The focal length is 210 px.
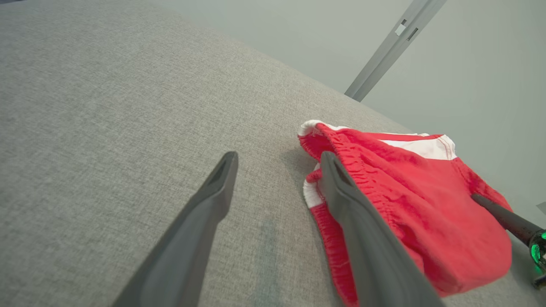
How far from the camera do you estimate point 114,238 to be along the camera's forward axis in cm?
10.2

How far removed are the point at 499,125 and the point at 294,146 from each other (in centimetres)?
86.3

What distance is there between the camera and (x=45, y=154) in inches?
4.43

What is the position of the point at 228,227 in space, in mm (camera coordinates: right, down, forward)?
(-28, 50, 127)

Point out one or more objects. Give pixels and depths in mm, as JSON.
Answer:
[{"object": "pale grey-green wall", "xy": [469, 85], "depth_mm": 601}, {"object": "grey metal post", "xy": [392, 47], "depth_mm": 578}]

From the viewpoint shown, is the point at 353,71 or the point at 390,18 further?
the point at 353,71

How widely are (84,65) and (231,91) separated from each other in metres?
0.13

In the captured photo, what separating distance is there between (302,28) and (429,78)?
408mm

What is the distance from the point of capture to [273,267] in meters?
0.12

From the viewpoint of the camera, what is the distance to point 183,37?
0.26m

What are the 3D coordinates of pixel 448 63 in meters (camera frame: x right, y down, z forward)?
(0.500, -0.236, 0.578)

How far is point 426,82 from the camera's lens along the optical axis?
2.034 feet

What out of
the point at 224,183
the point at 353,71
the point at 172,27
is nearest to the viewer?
the point at 224,183

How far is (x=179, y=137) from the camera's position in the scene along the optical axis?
6.07 inches

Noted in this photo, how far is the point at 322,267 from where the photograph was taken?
134 mm

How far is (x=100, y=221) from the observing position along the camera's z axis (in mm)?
104

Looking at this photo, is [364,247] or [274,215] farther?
[274,215]
